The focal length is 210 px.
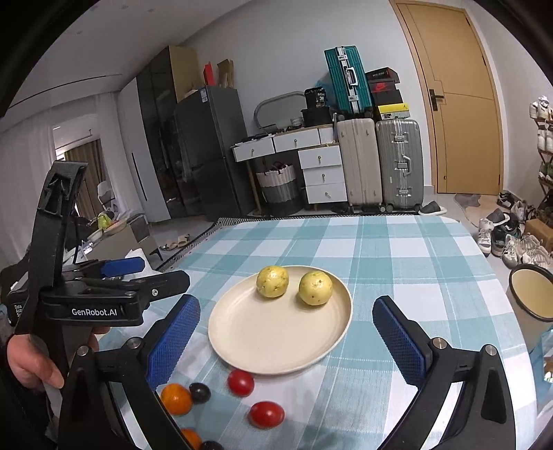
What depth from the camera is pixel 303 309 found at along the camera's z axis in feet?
0.96

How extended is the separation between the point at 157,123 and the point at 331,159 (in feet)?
7.57

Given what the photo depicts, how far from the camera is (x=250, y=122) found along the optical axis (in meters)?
2.12

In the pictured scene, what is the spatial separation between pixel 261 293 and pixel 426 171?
2.16m

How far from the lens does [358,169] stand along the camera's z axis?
155.6cm

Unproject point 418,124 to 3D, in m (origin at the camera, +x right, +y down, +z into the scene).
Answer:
(0.986, -0.855, 1.189)

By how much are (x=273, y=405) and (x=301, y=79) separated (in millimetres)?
2341

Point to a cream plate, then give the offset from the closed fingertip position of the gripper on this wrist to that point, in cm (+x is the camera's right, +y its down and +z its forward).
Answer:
[269, 339], offset (-2.3, 9.6, 12.8)

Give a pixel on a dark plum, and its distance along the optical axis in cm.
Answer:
[200,393], 17.9 cm

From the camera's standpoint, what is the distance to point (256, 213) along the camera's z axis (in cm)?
216.4

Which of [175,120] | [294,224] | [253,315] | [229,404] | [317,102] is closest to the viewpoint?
[229,404]

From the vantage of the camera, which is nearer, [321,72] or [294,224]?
[294,224]

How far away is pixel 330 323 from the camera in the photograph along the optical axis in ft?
0.85

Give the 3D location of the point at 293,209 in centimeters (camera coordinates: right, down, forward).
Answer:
(7.4, -28.0, 199.7)

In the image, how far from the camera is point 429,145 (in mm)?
1581

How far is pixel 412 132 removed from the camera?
1226 mm

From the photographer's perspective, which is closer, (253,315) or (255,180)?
(253,315)

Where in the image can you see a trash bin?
[532,304]

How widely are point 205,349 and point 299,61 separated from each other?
2381mm

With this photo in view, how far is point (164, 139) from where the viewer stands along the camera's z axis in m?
2.22
